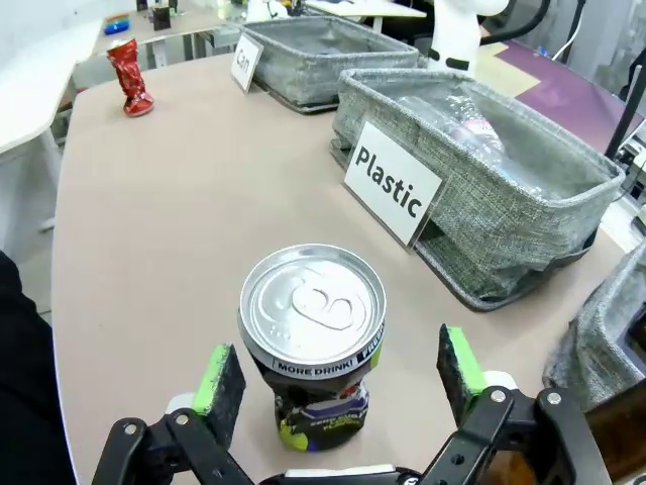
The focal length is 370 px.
point 600,354 ↔ point 548,148 distance (inches): 11.2
estimated depth of point 420,363 (inches): 9.9
further back: point 600,354 or point 108,155: point 108,155
